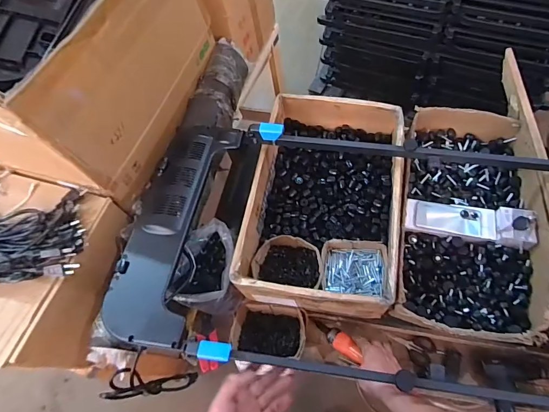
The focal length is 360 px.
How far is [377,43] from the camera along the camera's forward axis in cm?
160.1

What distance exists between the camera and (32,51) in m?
0.768

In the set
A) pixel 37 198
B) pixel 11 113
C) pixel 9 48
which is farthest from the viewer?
pixel 37 198

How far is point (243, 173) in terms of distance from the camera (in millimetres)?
1123

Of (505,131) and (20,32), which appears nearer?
(20,32)

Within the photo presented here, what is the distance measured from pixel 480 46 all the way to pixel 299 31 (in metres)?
1.421

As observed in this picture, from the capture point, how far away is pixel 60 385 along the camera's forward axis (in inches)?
63.77

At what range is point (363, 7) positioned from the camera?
1474mm

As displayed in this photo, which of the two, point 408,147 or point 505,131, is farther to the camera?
point 505,131

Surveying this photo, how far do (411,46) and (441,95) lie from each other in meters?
0.278

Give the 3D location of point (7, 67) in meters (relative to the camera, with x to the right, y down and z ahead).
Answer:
(-0.497, -0.267, 0.751)

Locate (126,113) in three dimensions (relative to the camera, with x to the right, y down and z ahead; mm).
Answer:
(-303, -199, 804)

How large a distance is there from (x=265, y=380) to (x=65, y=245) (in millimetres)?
465

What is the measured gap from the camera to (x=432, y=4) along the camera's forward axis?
1272 mm

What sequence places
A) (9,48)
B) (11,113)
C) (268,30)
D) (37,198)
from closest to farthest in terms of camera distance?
(11,113) → (9,48) → (37,198) → (268,30)

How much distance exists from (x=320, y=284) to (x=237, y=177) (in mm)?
459

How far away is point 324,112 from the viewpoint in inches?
39.53

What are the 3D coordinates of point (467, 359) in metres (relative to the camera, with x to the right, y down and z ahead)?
(0.453, 0.359, 0.812)

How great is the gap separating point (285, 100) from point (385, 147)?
0.328m

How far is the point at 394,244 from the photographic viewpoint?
0.765 metres

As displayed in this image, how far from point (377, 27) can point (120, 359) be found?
1524 millimetres

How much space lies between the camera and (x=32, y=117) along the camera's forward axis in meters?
0.640

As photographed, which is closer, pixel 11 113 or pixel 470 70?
pixel 11 113
